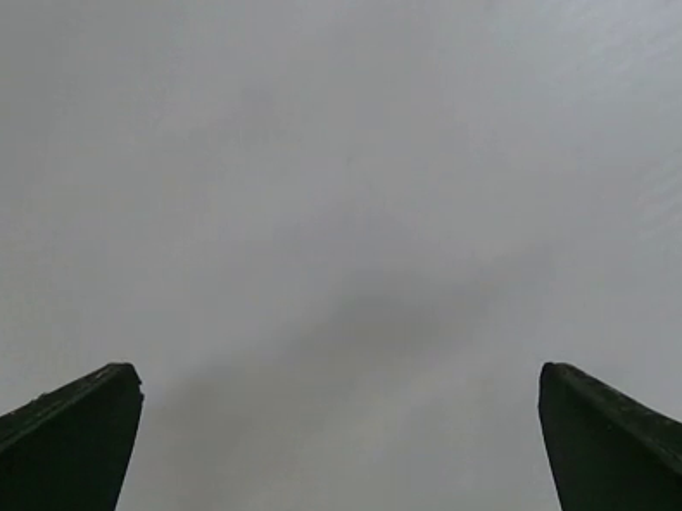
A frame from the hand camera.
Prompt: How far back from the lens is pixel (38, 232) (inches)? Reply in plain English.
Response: 9.8 inches or so.

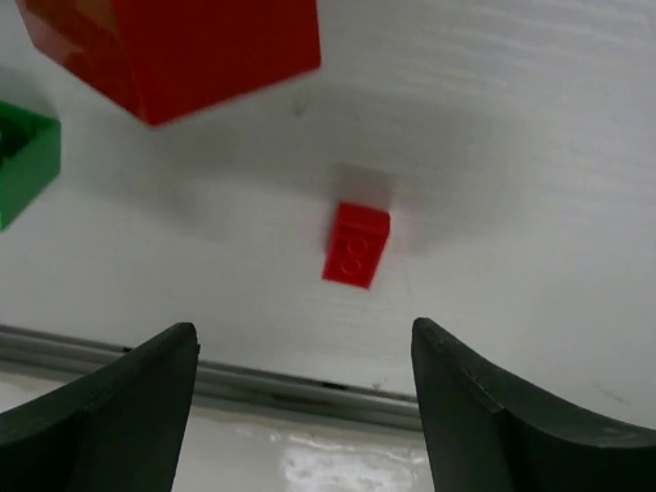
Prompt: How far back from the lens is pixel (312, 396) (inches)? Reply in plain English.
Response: 8.7 inches or so.

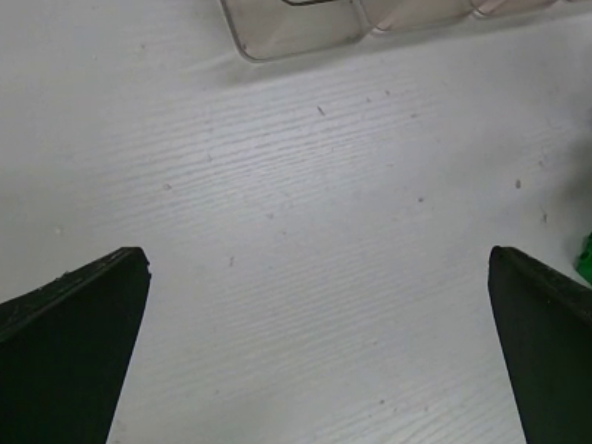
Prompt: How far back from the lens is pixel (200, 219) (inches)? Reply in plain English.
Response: 10.7 inches or so.

